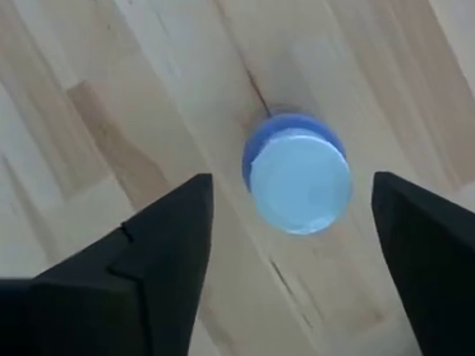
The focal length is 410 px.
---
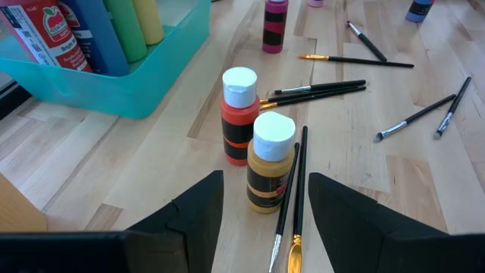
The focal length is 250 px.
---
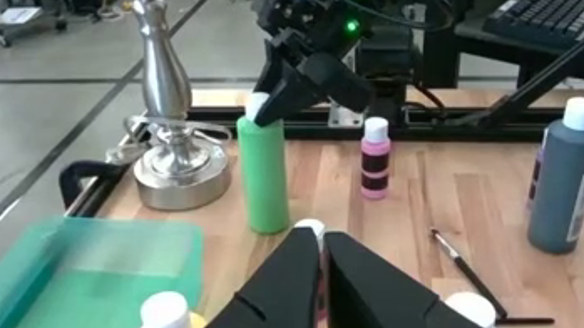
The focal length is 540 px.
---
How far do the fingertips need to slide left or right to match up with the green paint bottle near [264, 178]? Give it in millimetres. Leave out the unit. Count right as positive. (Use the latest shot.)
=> -15
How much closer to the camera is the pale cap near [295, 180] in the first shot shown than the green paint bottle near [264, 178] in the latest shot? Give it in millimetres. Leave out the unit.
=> 398
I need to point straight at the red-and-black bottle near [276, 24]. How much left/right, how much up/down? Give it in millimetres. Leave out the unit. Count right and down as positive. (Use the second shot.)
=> 36, -91
